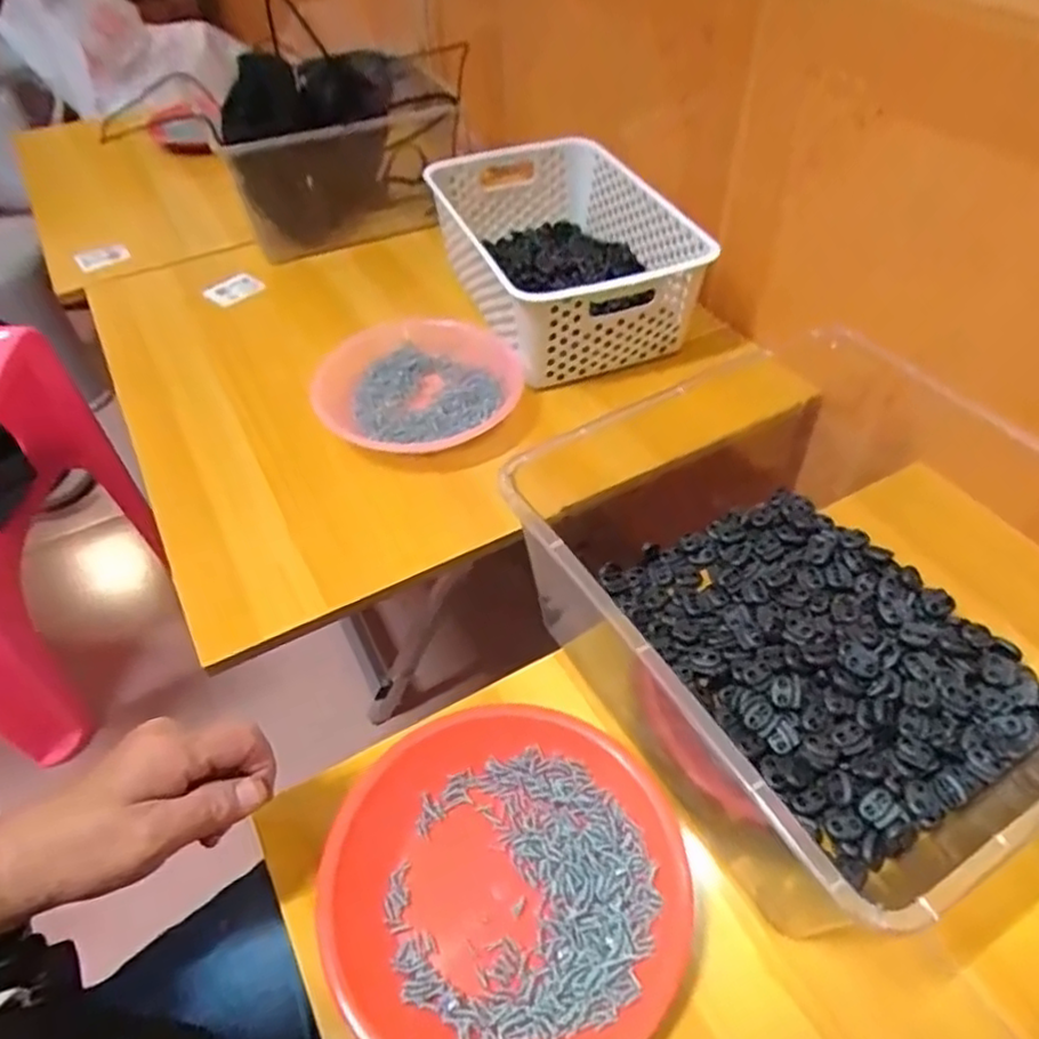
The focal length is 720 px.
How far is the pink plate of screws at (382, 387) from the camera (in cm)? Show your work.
Endpoints: (309, 387), (524, 385)
Actual size ~ 20.3 cm
Size in pixels = sqrt((524 - 309)**2 + (387 - 385)**2) = 215 px
Depth = focal length * actual size / size in pixels = 720 * 20.3 / 215 = 68.0 cm
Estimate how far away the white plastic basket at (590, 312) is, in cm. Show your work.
Endpoints: (475, 306), (710, 236)
Actual size ~ 26.3 cm
Size in pixels = sqrt((710 - 475)**2 + (306 - 236)**2) = 245 px
Depth = focal length * actual size / size in pixels = 720 * 26.3 / 245 = 77.3 cm
